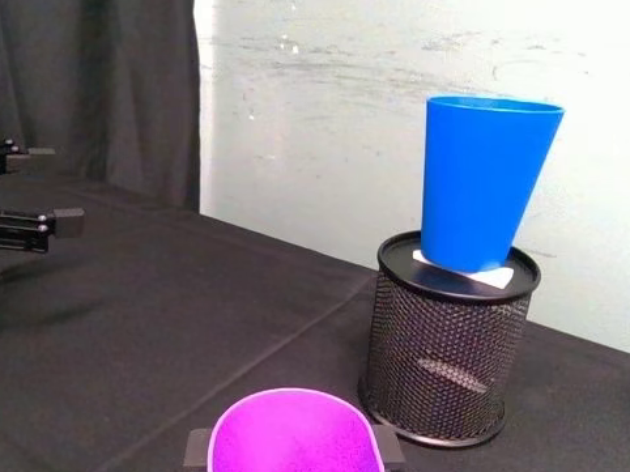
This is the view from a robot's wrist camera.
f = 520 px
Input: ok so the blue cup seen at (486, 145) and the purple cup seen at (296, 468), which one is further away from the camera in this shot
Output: I think the blue cup.
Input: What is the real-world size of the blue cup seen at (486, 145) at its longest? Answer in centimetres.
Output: Approximately 9.0 cm.
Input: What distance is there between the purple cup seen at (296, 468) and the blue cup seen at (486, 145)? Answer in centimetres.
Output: I get 16.5 cm.
